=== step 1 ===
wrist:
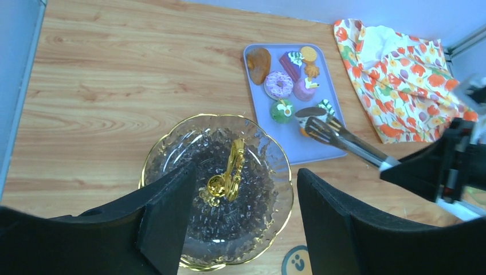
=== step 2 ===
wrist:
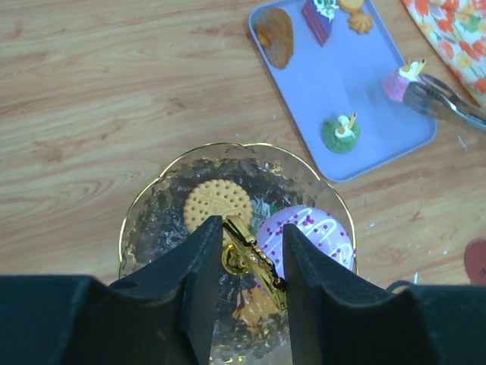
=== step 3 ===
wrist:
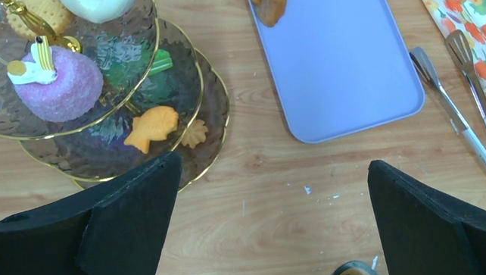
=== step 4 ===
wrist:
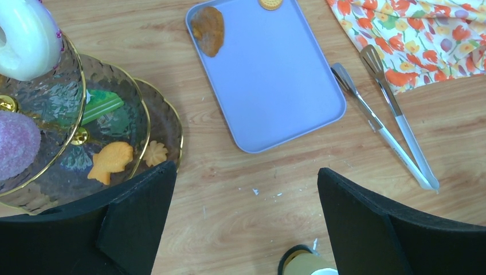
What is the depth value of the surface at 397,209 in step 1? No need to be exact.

Roughly 584 mm.

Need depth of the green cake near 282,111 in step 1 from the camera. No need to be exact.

It's roughly 543 mm from the lens.

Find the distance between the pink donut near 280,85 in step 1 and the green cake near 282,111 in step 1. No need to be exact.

Approximately 73 mm.

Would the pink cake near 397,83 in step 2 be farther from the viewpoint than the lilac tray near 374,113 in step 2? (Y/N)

N.

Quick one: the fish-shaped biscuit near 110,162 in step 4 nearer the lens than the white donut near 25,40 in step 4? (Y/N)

N.

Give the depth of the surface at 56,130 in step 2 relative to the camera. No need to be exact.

Maybe 456 mm.

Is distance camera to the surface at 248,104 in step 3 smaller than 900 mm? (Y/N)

Y.

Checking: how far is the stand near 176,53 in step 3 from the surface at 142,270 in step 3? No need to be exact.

My estimate is 299 mm.

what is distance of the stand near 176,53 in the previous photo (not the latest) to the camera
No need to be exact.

About 376 mm from the camera.

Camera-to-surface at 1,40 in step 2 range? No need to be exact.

About 469 mm.

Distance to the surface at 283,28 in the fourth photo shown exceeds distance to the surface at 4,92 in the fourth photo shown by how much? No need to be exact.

The surface at 283,28 in the fourth photo shown is farther by 278 mm.

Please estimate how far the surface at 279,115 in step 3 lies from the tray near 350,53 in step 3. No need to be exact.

Straight line: 154 mm.

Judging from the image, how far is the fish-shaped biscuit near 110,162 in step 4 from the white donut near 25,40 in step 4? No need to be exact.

roughly 153 mm

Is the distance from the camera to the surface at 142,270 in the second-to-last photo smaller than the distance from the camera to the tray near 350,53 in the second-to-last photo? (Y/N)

Y.

